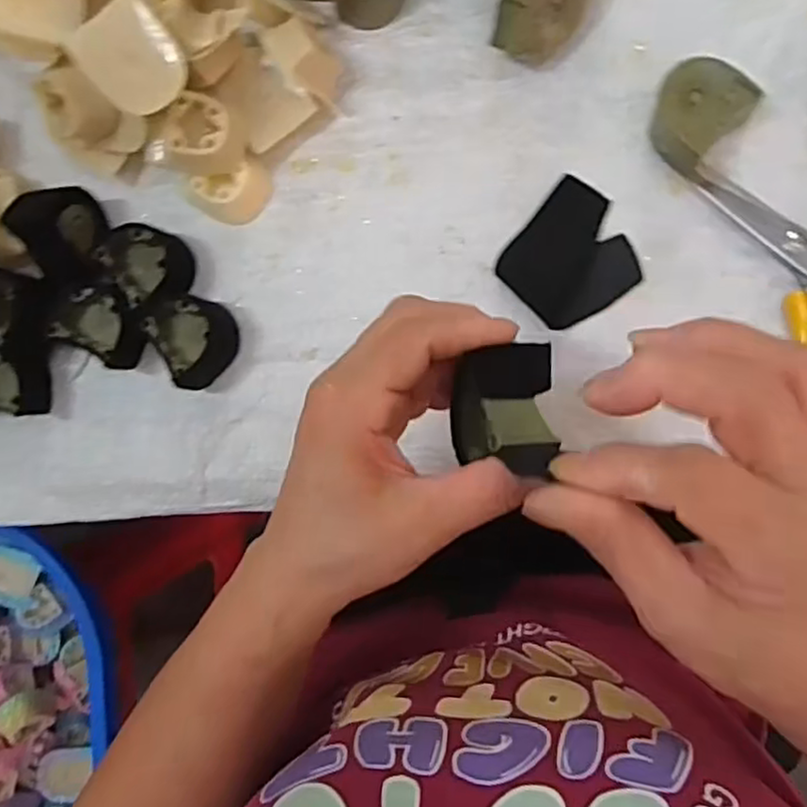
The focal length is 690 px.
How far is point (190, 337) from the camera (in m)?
0.371
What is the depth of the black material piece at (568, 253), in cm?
37.0
